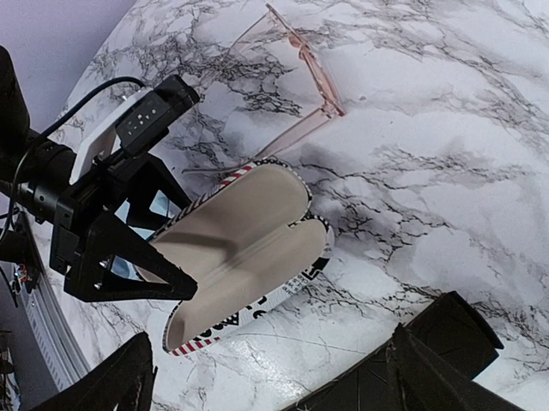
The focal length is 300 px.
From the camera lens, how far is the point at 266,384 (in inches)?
8.02

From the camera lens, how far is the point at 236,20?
1.079 feet

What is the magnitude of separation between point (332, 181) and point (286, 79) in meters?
0.12

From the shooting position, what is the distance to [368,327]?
185 mm

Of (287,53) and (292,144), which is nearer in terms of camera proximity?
(292,144)

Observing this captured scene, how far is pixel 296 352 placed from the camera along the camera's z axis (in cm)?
20.1

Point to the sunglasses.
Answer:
(315, 72)

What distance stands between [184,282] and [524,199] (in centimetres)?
24.3

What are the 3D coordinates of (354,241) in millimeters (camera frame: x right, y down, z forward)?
(63, 28, 206)

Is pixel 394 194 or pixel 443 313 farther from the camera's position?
pixel 394 194

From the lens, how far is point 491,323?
14.8cm

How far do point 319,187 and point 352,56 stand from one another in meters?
0.13

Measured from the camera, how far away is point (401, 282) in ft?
0.60

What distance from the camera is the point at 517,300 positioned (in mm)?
143

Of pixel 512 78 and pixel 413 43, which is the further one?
pixel 413 43

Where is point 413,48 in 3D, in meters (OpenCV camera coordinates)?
(0.132, -0.140, 0.219)

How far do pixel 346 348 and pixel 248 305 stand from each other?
8.0 centimetres

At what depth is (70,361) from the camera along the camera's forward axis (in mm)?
316
